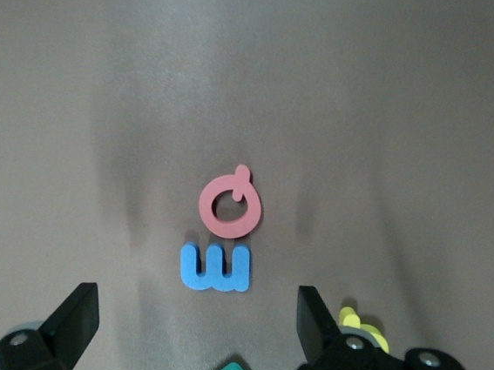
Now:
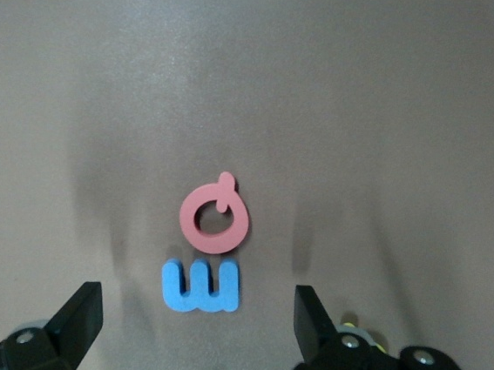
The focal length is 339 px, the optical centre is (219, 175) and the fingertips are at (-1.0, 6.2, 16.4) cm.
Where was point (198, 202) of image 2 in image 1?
[215, 191]
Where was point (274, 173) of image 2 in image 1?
[285, 168]
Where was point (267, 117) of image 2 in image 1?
[281, 116]
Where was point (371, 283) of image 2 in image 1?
[370, 271]
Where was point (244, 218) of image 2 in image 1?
[257, 207]
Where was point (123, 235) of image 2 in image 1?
[146, 219]
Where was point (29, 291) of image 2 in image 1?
[58, 267]
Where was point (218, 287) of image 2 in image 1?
[231, 269]
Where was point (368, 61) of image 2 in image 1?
[375, 68]
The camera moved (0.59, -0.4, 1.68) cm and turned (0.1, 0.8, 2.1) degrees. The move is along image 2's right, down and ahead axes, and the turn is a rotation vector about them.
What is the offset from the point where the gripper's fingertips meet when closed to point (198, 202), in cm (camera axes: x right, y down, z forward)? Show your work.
Match in image 1: (215, 191)
Lens distortion: small
Without the rotation = (215, 191) rotated by (-0.1, -0.8, -2.1) degrees = (211, 192)
Parallax in x = 211 - 198 = 13 px
Pixels from centre = 211 - 219 = -8 px
Depth = (focal length * move right - pixels from centre * move ahead) / parallax = (339 * 0.59 - (-8) * 1.68) / 13 = (200.01 - (-13.44)) / 13 = 213.45 / 13 = 16.4 cm
Right of the camera = (x - centre x) * depth / focal length = (198 - 219) * 16.4 / 339 = -1.0 cm
Down from the camera = (y - centre y) * depth / focal length = (202 - 175) * 16.4 / 339 = 1.3 cm
From the fingertips = (right, down, depth) - fingertips = (-1.0, 1.3, 16.4) - (-1.0, 6.2, 16.4) = (0.0, -4.9, 0.0) cm
Between the fingers? no
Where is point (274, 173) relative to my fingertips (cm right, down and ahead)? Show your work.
Match in image 1: (285, 168)
Lens distortion: small
Without the rotation = (285, 168) rotated by (-0.1, -0.8, -2.1) degrees = (280, 166)
Parallax in y = 166 - 173 = -7 px, too small to triangulate
Estimated depth: about 16.2 cm
Right of the camera = (x - centre x) * depth / focal length = (274 - 219) * 16.2 / 339 = 2.6 cm
Down from the camera = (y - centre y) * depth / focal length = (173 - 175) * 16.2 / 339 = -0.1 cm
From the fingertips = (right, down, depth) - fingertips = (2.6, -0.1, 16.2) - (-1.0, 6.2, 16.4) = (3.6, -6.3, -0.2) cm
Between the fingers? no
